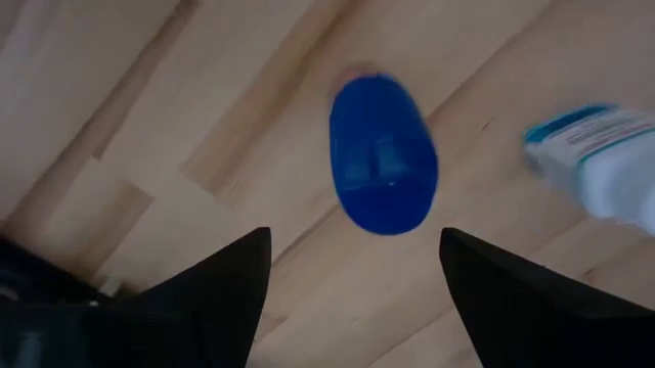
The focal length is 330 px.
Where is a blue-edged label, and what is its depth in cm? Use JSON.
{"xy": [596, 136], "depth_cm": 16.9}
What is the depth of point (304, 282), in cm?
26.0
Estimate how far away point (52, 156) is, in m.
0.21
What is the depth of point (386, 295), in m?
0.27
